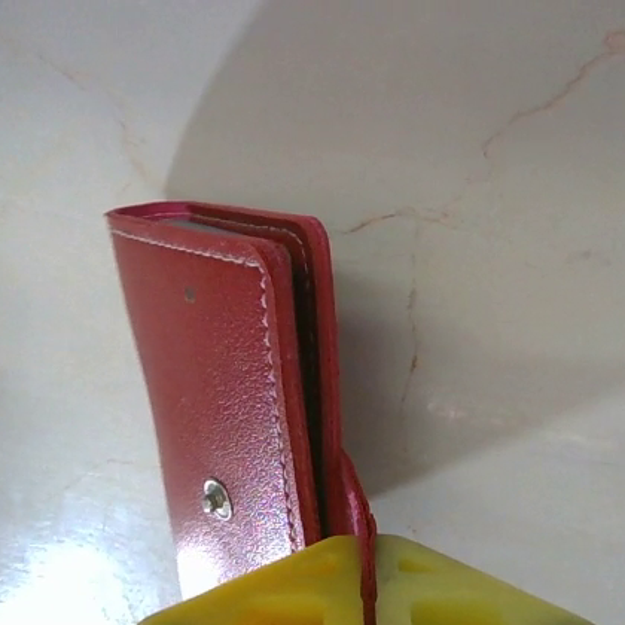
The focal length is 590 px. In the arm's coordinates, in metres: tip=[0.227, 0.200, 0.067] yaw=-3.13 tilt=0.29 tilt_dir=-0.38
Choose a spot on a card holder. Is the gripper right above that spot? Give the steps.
Card holder: pixel (237, 395)
Going straight down, the gripper lands at: (426, 421)
Gap right in the image: about -0.025 m
Gap up in the image: about 0.024 m
Image right, in the arm's axes = (cos(yaw), sin(yaw)) = (cos(-3.13), sin(-3.13)) = (-1.000, -0.012)
Image up, in the arm's axes = (-sin(yaw), cos(yaw)) = (0.012, -1.000)
Move = gap right * image right + gap up * image up = -0.025 * (-1.000, -0.012) + 0.024 * (0.012, -1.000) = (0.025, -0.024) m
New position = tip + move = (0.227, 0.200) + (0.025, -0.024) = (0.252, 0.176) m
Length of the move = sqrt(0.025^2 + (-0.024)^2) = 0.035 m
Lined up (within 0.02 m)? 0.035 >= 0.02, so no
